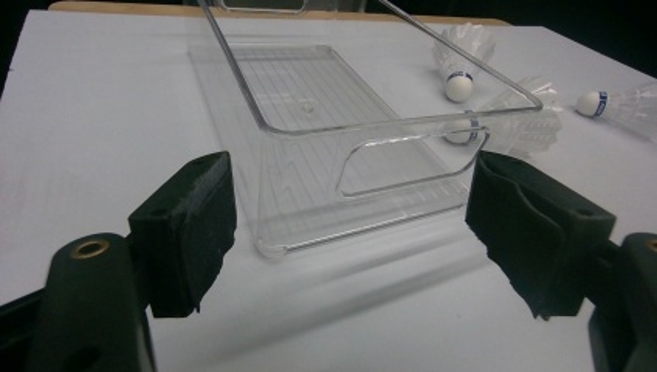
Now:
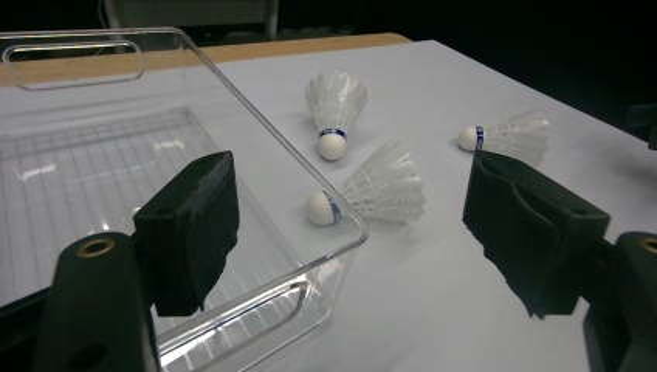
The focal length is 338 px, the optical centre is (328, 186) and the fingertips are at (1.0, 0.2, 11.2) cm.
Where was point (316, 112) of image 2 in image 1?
[443, 62]
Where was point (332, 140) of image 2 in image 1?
[461, 82]
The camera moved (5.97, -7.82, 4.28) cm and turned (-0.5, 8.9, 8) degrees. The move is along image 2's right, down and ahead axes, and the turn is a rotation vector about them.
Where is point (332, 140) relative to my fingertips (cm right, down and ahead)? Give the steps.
Match in image 1: (461, 82)
Lens distortion: small
Without the rotation = (461, 82) rotated by (0.5, -8.9, -8) degrees = (389, 70)
Parallax in y = 70 − 140 = -70 px
Pixels from centre = 70 − 186 = -116 px
Depth = (focal length × move down − pixels from centre × move ahead) / parallax = (338 × (-7.82) − (-116) × 4.28) / (-70) = (-2643.16 − (-496.48)) / (-70) = -2146.68 / (-70) = 30.7 cm
Right of the camera = (x − centre x) × depth / focal length = (332 − 328) × 30.7 / 338 = 0.4 cm
Down from the camera = (y − centre y) × depth / focal length = (140 − 186) × 30.7 / 338 = -4.2 cm
Offset = (right, down, depth) − fingertips = (0.4, -4.2, 30.7) − (1.0, 0.2, 11.2) = (-0.6, -4.4, 19.5) cm
Would the fingertips close on that exact spot? no
